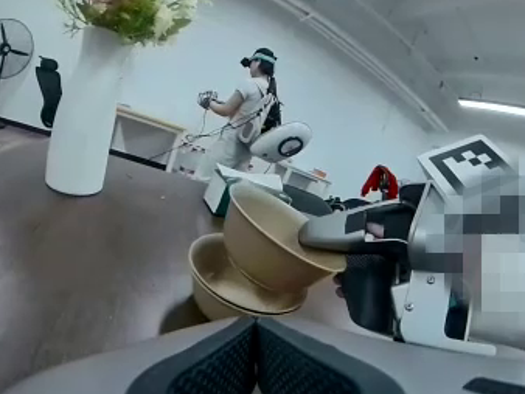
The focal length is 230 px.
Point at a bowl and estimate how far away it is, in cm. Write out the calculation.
Location: (264, 239)
Edges: (227, 216), (325, 277)
Size in pixels = sqrt((325 - 227)^2 + (277 - 216)^2) = 115 px
Real size ≈ 8.7 cm
Depth = focal length * real size / size in pixels = 230 * 8.7 / 115 = 17.4 cm
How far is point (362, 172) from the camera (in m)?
3.982
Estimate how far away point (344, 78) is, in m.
3.329
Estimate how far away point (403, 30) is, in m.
2.933
